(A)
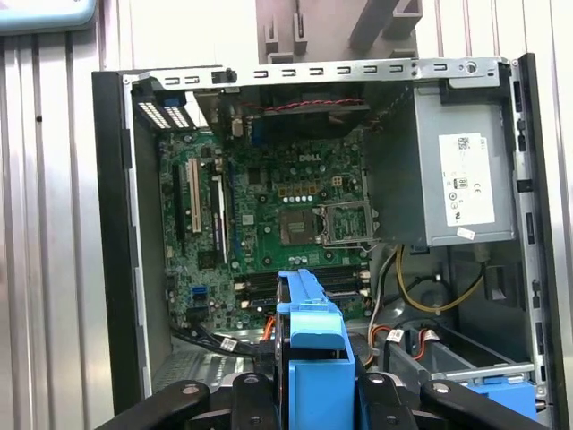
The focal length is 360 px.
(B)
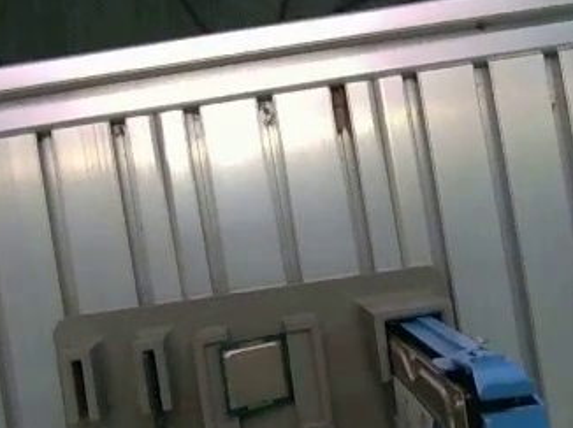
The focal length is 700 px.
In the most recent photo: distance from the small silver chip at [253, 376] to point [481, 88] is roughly 20 cm
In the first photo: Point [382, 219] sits 40 cm from the camera.
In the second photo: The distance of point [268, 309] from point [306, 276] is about 3 cm.
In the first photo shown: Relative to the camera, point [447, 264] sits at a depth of 45 cm.
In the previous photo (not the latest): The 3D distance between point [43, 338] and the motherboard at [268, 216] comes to 31 cm.
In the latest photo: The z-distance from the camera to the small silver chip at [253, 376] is 36 cm.
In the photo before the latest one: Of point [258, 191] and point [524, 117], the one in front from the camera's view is point [524, 117].
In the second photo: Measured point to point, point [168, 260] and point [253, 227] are 5 cm apart.
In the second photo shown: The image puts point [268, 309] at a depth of 37 cm.
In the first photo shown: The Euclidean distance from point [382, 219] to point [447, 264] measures 13 cm.
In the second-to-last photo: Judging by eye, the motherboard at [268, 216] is 43 cm from the camera.
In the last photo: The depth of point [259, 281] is 38 cm.
